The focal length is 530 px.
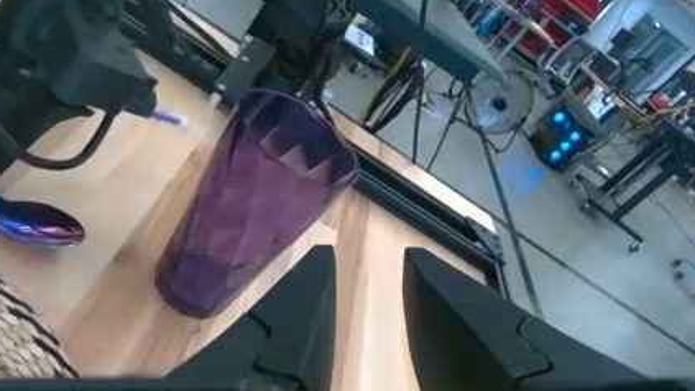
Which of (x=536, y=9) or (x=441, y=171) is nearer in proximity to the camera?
(x=441, y=171)

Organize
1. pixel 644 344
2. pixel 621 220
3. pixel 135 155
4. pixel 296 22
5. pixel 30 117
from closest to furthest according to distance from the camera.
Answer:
1. pixel 30 117
2. pixel 135 155
3. pixel 296 22
4. pixel 644 344
5. pixel 621 220

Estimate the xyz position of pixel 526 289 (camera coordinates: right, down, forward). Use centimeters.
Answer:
(92.3, 48.8, 282.8)

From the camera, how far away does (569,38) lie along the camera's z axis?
4995 mm

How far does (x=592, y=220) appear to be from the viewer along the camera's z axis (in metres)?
4.422

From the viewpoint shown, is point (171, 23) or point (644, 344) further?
point (644, 344)

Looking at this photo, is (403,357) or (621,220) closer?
(403,357)

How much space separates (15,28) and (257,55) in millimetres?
345

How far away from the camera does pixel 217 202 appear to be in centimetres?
32.6

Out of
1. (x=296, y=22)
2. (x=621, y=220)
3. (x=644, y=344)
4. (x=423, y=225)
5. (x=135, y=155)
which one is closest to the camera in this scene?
(x=135, y=155)

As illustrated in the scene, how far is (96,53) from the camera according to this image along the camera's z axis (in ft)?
0.978

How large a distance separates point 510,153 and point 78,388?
4.629 meters

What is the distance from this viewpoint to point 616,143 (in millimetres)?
4796

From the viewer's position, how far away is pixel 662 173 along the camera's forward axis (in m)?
4.338

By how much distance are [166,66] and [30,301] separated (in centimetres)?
36.2

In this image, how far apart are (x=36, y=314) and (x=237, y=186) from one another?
0.143 meters

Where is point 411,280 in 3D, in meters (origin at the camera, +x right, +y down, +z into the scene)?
(0.011, 0.015, 0.098)

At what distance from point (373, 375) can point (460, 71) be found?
0.761 meters

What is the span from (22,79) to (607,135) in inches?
192.78

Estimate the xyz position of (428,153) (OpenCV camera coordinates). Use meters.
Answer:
(0.506, -0.268, 3.412)

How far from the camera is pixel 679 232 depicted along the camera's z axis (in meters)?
5.457

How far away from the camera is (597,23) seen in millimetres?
4903

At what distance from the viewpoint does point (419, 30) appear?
100.8 centimetres
